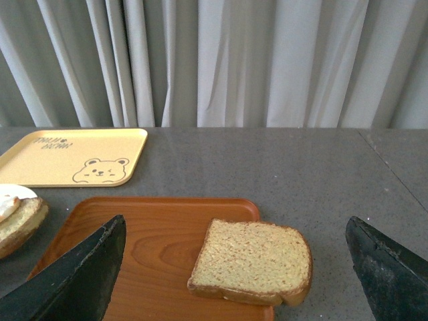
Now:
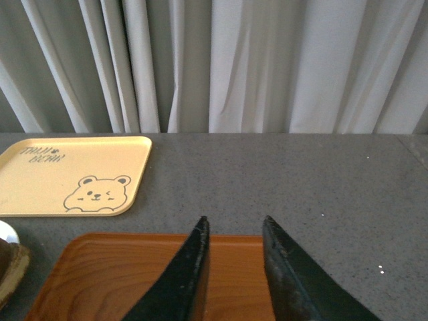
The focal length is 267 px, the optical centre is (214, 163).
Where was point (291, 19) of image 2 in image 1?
[262, 31]
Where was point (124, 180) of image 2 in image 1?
[123, 162]
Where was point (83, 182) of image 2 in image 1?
[88, 163]
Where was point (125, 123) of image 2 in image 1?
[124, 118]
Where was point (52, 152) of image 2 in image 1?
[61, 141]
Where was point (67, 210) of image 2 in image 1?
[75, 182]
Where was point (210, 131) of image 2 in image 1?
[199, 125]
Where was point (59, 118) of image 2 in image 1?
[66, 114]
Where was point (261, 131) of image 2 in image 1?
[242, 125]
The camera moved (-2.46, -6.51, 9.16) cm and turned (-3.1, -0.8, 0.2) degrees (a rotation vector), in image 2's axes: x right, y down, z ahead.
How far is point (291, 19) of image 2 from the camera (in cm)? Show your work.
Same point in image 1: (262, 31)
Lens distortion: small
With the camera's turn undone = (262, 31) rotated by (3.1, 0.8, -0.2) degrees = (267, 12)
Disparity in x = 267 − 291 = -24 px
Pixels from centre = 267 − 214 = 53 px
Depth = (focal length × move right − pixels from centre × move ahead) / disparity = (267 × (-2.46) − 53 × 9.16) / (-24) = (-656.82 − 485.48) / (-24) = -1142.3 / (-24) = 47.6 cm
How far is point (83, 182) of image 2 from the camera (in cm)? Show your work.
Same point in image 1: (88, 163)
Lens distortion: small
With the camera's turn undone = (88, 163) rotated by (3.1, 0.8, -0.2) degrees = (92, 149)
Disparity in y = 149 − 182 = -33 px
Pixels from centre = 149 − 163 = -14 px
Depth = (focal length × move down − pixels from centre × move ahead) / disparity = (267 × (-6.51) − (-14) × 9.16) / (-33) = (-1738.17 − (-128.24)) / (-33) = -1609.93 / (-33) = 48.8 cm
